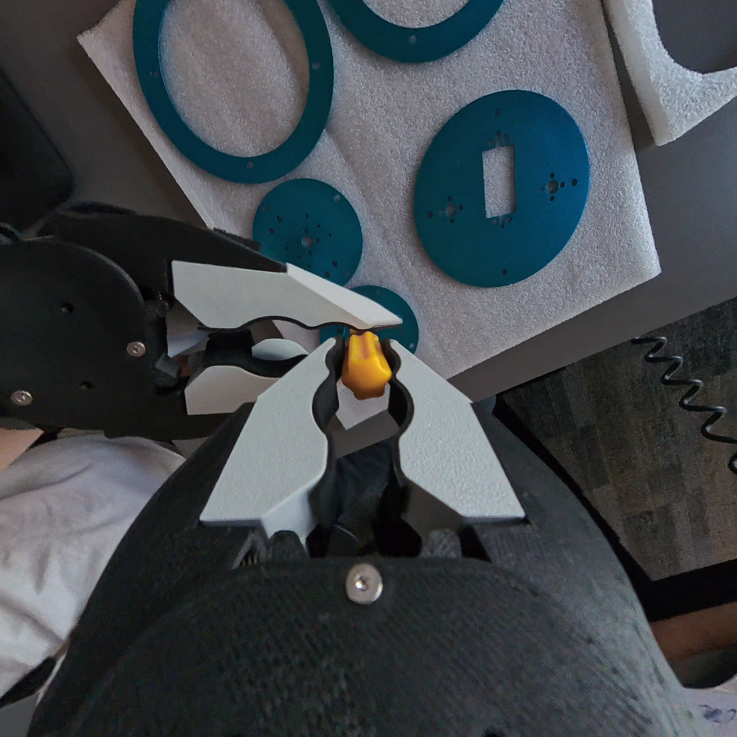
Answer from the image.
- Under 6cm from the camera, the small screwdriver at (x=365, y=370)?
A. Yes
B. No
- B. No
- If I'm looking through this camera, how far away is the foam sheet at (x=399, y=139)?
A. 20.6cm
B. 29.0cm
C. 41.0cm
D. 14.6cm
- A. 20.6cm
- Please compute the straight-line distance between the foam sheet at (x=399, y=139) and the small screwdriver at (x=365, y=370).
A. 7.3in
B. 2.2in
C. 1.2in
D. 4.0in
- A. 7.3in
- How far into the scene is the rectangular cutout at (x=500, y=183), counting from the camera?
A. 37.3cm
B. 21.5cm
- B. 21.5cm
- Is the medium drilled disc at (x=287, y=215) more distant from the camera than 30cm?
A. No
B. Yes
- A. No
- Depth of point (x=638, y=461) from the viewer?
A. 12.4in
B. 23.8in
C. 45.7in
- C. 45.7in
